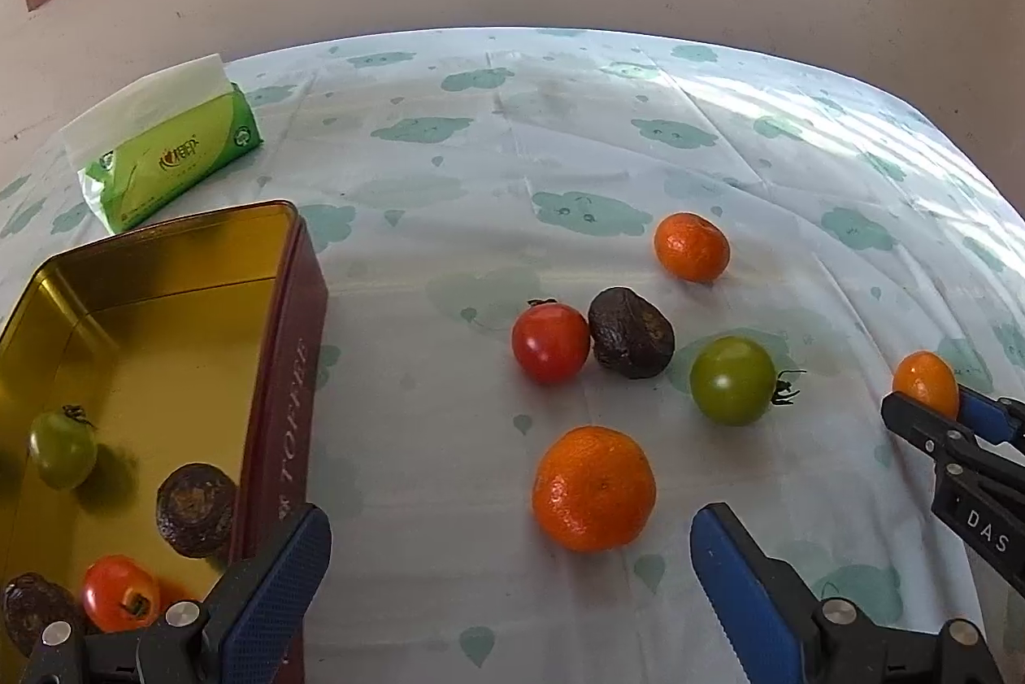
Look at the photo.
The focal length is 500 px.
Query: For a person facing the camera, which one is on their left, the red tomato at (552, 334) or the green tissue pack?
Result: the red tomato
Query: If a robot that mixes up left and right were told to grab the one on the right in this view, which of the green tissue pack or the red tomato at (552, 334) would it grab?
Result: the green tissue pack
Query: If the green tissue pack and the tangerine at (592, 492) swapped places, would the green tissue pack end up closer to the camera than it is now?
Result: yes
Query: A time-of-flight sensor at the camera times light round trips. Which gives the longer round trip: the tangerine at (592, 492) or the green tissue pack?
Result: the green tissue pack
